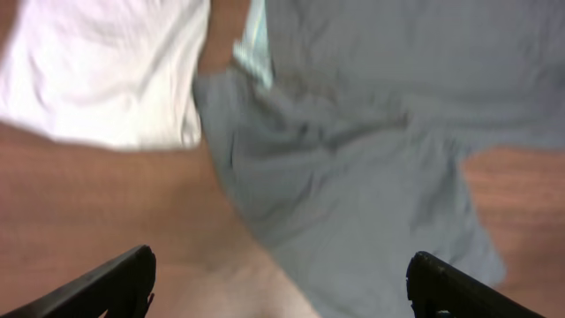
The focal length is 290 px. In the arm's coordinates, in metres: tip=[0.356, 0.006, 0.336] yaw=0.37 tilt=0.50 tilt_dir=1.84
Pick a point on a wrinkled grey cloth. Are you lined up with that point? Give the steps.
Wrinkled grey cloth: at (420, 80)
Spot straight below the gripper: (270, 190)
Gap right in the image ~ 0.235 m
Gap up in the image ~ 0.176 m
Image right, in the arm's axes = (cos(yaw), sin(yaw)) = (cos(0.37), sin(0.37)) = (0.932, 0.362)
Image up, in the arm's axes = (-sin(yaw), cos(yaw)) = (-0.362, 0.932)
Move = gap right * image right + gap up * image up = 0.235 * (0.932, 0.362) + 0.176 * (-0.362, 0.932) = (0.155, 0.249) m
Target = tip + move = (0.356, 0.006) + (0.155, 0.249) = (0.511, 0.255) m
Distance to move = sqrt(0.155**2 + 0.249**2) = 0.293 m
Lined up (within 0.02 m)? 0.293 >= 0.02, so no
